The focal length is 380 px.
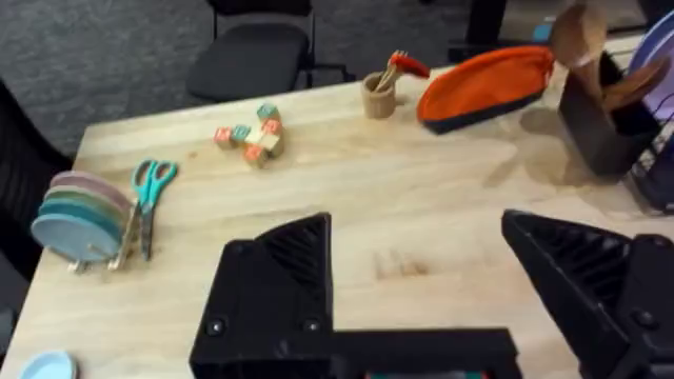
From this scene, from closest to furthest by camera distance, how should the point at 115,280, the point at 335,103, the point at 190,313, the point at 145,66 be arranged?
the point at 190,313 < the point at 115,280 < the point at 335,103 < the point at 145,66

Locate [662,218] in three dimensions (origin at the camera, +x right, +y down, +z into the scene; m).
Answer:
(0.454, 0.035, 0.529)

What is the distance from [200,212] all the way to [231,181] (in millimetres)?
73

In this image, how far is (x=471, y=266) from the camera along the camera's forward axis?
1.745ft

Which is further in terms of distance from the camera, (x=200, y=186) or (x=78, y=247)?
(x=200, y=186)

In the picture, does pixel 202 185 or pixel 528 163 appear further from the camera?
pixel 202 185

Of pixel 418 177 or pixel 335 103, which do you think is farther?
pixel 335 103

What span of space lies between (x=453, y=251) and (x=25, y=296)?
2.690 ft

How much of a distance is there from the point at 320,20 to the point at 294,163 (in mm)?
1966

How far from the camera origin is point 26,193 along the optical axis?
0.816 meters

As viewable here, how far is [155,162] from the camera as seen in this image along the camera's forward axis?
714 mm

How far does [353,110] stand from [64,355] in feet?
1.939

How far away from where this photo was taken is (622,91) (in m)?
0.414

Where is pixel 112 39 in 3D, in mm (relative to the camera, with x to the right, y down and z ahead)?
(-1451, -1007, 2508)

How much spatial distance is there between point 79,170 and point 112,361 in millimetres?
398

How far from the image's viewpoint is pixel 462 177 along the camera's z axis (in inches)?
23.94

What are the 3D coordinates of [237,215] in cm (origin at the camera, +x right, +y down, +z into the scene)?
(-15.9, 3.6, 63.2)

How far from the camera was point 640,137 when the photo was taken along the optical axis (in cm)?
45.6

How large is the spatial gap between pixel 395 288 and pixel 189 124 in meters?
0.518

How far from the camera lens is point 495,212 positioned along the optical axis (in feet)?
1.866

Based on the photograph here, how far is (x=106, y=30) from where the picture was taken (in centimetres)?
257.6

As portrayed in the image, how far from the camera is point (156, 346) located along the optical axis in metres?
0.537

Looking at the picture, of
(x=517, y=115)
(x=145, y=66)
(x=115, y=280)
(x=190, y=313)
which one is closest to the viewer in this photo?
(x=190, y=313)
